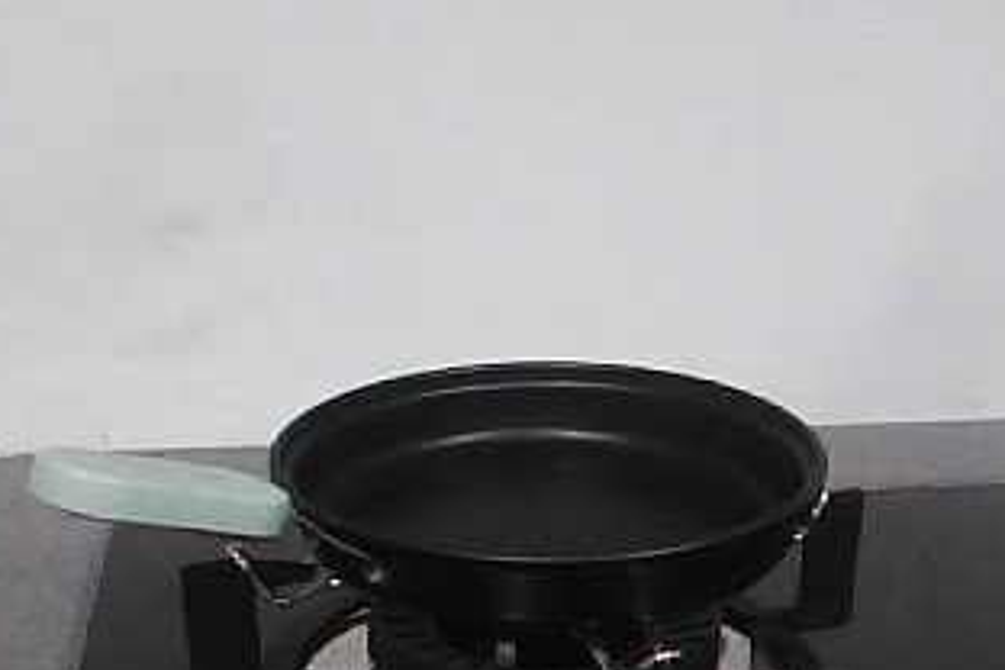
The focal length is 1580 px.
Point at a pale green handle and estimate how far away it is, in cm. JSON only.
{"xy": [156, 488], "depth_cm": 37.9}
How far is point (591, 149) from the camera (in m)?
0.706
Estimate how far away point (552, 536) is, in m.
0.502
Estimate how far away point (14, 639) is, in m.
0.549
